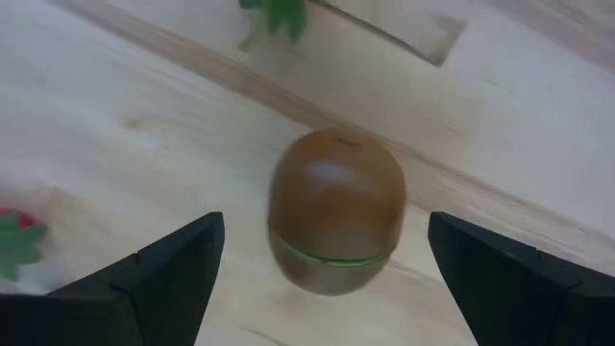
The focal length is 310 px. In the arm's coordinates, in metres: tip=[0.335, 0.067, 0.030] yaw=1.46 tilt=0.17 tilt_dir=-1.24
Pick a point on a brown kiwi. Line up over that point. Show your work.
Brown kiwi: pixel (335, 210)
Where the gripper would land: (336, 226)
Gap right in the picture ≈ 0.000 m
Gap up in the picture ≈ 0.008 m
Picture right, in the arm's axes = (cos(yaw), sin(yaw)) = (cos(1.46), sin(1.46)) = (0.111, 0.994)
Picture up, in the arm's axes = (-sin(yaw), cos(yaw)) = (-0.994, 0.111)
Move = gap right · picture right + gap up · picture up = 0.000 · (0.111, 0.994) + 0.008 · (-0.994, 0.111) = (-0.008, 0.001) m
New position = tip + move = (0.335, 0.067) + (-0.008, 0.001) = (0.327, 0.068) m
Distance to move = √((-0.008)² + 0.001²) = 0.008 m
Lined up already (within 0.02 m)? 0.008 < 0.02, so yes
